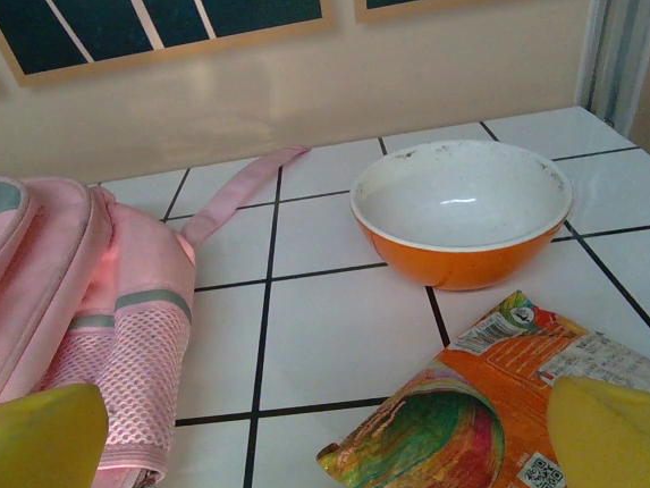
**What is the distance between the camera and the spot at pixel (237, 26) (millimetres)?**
Maybe 425 millimetres.

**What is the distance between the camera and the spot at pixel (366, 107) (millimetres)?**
Maybe 472 millimetres.

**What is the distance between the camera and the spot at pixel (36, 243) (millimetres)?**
Maybe 257 millimetres.

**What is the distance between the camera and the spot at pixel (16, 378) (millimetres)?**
Maybe 195 millimetres.

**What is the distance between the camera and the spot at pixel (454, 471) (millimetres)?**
Maybe 154 millimetres.

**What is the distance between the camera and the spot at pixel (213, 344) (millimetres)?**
Maybe 260 millimetres.

